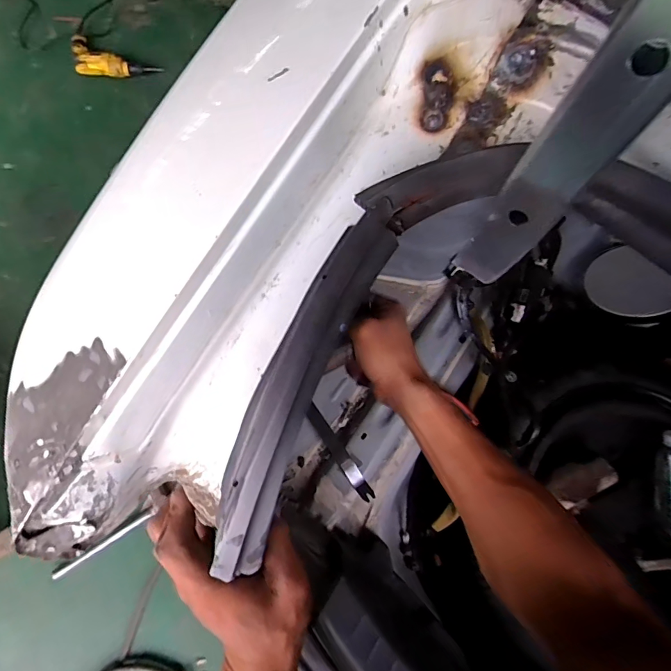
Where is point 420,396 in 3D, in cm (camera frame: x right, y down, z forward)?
(7.7, 5.5, 37.5)

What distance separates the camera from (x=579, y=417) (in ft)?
2.455

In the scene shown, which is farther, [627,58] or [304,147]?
[304,147]

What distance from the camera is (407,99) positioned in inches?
8.55

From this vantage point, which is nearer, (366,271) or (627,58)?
(627,58)

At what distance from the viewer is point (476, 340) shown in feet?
2.317

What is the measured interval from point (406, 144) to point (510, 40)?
0.202 ft

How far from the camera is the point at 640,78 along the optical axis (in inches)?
3.75

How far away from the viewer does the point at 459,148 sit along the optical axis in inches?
8.08

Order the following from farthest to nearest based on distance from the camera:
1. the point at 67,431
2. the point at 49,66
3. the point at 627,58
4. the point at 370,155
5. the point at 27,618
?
the point at 49,66
the point at 27,618
the point at 370,155
the point at 67,431
the point at 627,58

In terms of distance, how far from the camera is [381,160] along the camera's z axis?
21.6 centimetres

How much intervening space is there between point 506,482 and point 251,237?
28.8 cm

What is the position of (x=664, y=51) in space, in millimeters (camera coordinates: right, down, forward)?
(70, -61, 89)

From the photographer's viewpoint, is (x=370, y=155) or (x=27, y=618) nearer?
(x=370, y=155)

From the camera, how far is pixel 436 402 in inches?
14.63

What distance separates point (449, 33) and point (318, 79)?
0.232 ft

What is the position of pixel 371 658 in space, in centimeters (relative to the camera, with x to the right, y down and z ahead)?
(3.4, 30.9, 39.8)

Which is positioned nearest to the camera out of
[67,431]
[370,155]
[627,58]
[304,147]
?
[627,58]

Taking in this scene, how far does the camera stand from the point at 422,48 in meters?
0.208

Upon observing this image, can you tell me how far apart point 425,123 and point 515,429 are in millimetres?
542

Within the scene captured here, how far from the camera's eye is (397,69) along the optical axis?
21.3cm

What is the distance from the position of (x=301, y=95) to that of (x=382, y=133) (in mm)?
49

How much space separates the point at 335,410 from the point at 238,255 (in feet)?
1.766
